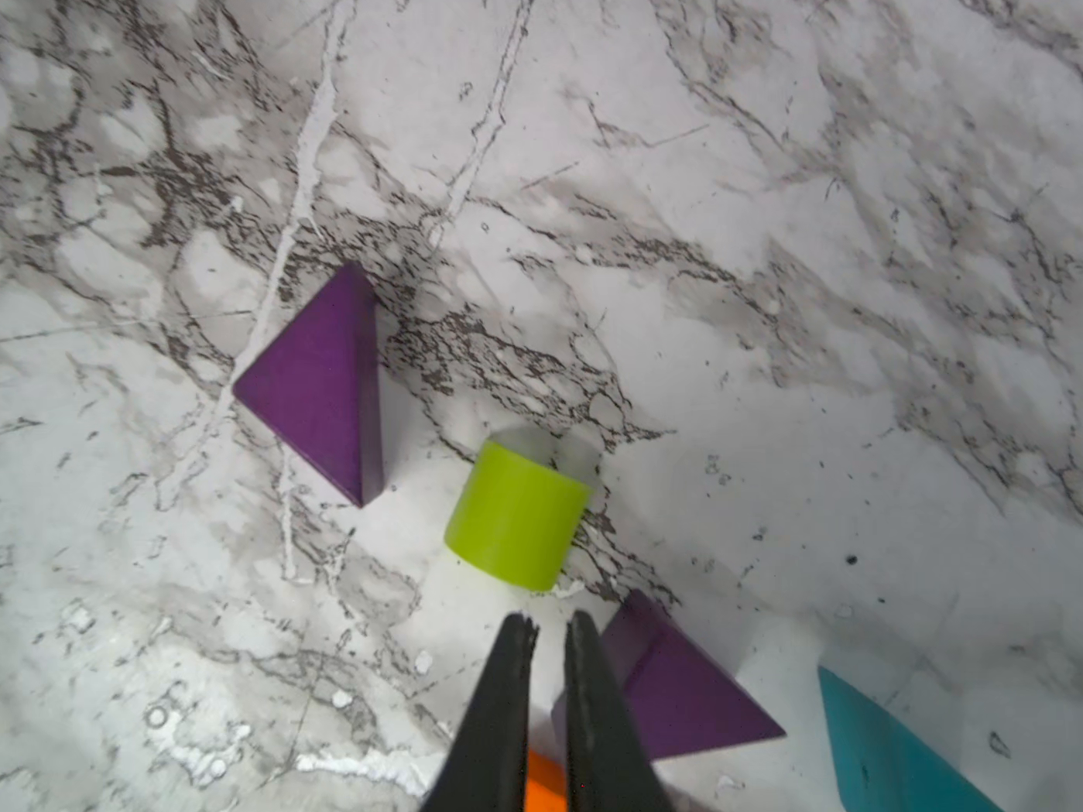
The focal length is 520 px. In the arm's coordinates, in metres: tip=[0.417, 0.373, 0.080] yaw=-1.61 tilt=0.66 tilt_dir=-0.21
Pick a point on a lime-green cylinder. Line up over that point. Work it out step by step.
Lime-green cylinder: pixel (515, 515)
Going straight down, the gripper lands at: (533, 594)
Error right in the image ≈ -0.005 m
Error up in the image ≈ 0.020 m
Image right, in the arm's axes = (cos(yaw), sin(yaw)) = (cos(-1.61), sin(-1.61)) = (-0.039, -0.999)
Image up, in the arm's axes = (-sin(yaw), cos(yaw)) = (0.999, -0.039)
Move = error right × image right + error up × image up = -0.005 × (-0.039, -0.999) + 0.020 × (0.999, -0.039) = (0.020, 0.004) m
New position = tip + move = (0.417, 0.373) + (0.020, 0.004) = (0.437, 0.377) m
Length of the move = √(0.020² + 0.004²) = 0.02040 m
Lined up before the move (within 0.02 m)? 0.02040 ≥ 0.02, so no
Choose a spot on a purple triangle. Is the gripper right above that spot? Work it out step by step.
Purple triangle: pixel (683, 690)
Going straight down, the gripper lands at: (533, 594)
Error right in the image ≈ 0.038 m
Error up in the image ≈ -0.019 m
Image right, in the arm's axes = (cos(yaw), sin(yaw)) = (cos(-1.61), sin(-1.61)) = (-0.039, -0.999)
Image up, in the arm's axes = (-sin(yaw), cos(yaw)) = (0.999, -0.039)
Move = error right × image right + error up × image up = 0.038 × (-0.039, -0.999) + (-0.019) × (0.999, -0.039) = (-0.020, -0.037) m
New position = tip + move = (0.417, 0.373) + (-0.020, -0.037) = (0.397, 0.336) m
Length of the move = √((-0.020)² + (-0.037)²) = 0.042 m
Lined up (within 0.02 m)? 0.042 ≥ 0.02, so no
